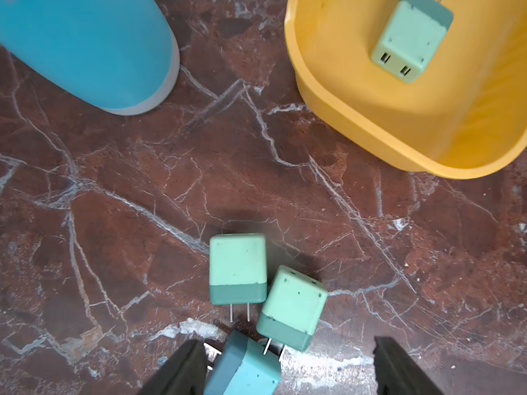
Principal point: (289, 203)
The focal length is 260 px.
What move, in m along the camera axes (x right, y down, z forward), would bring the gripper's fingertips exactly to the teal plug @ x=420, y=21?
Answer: (0.094, -0.172, 0.090)
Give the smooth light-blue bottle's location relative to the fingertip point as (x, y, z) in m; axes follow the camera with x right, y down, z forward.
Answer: (-0.101, -0.133, 0.034)
